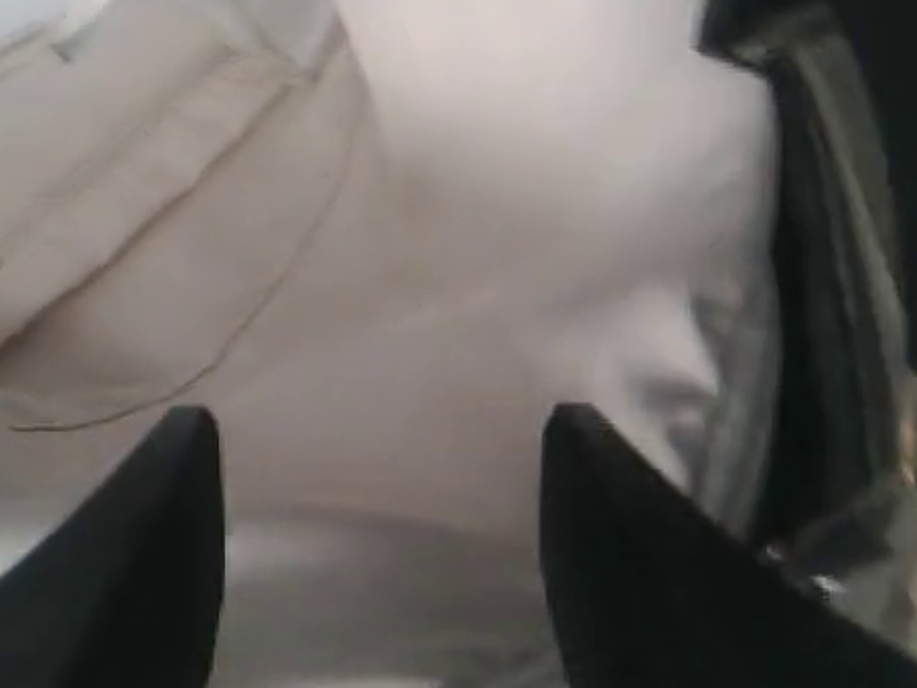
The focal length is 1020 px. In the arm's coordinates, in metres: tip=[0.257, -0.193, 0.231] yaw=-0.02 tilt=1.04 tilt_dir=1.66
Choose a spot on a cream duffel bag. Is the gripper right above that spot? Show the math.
Cream duffel bag: pixel (492, 167)
Spot straight below the gripper: below the picture
Gap right in the picture ≈ 0.015 m
Gap up in the picture ≈ 0.161 m
Picture right, in the arm's axes = (cos(yaw), sin(yaw)) = (cos(-0.02), sin(-0.02)) = (1.000, -0.020)
Picture up, in the arm's axes = (-sin(yaw), cos(yaw)) = (0.020, 1.000)
Move = gap right × picture right + gap up × picture up = 0.015 × (1.000, -0.020) + 0.161 × (0.020, 1.000) = (0.018, 0.161) m
New position = tip + move = (0.257, -0.193) + (0.018, 0.161) = (0.275, -0.032) m
Distance to move = √(0.018² + 0.161²) = 0.162 m
Lined up (within 0.02 m)? 0.162 ≥ 0.02, so no
